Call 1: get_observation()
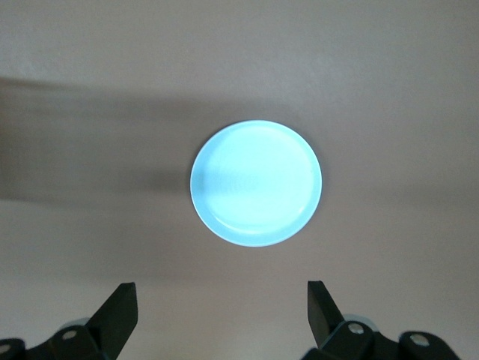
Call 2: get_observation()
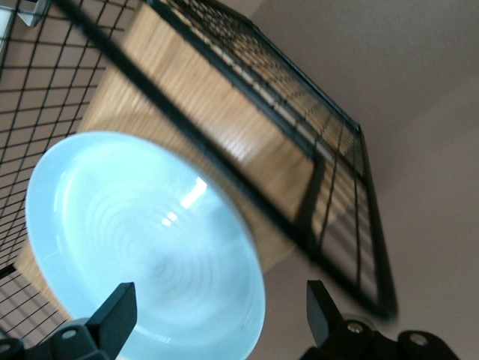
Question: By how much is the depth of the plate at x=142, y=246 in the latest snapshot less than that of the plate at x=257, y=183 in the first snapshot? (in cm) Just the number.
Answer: 21.2

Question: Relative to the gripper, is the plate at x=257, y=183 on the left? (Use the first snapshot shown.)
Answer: No

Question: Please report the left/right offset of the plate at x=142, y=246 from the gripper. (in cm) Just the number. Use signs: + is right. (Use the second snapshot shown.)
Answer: -5.8

